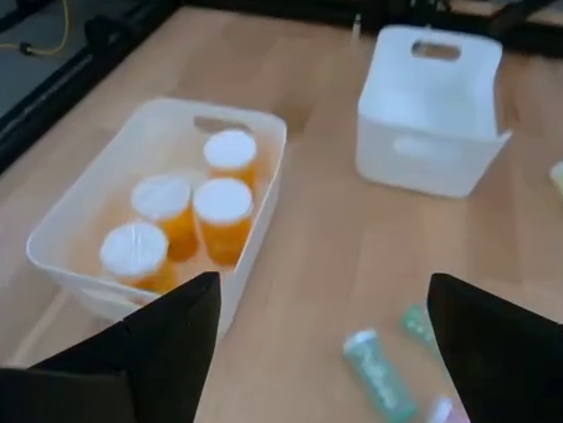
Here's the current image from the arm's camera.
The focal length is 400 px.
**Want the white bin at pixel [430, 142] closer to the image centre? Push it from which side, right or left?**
Right

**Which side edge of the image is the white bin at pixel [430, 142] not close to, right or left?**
Left

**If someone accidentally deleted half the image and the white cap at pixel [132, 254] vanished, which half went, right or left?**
Left

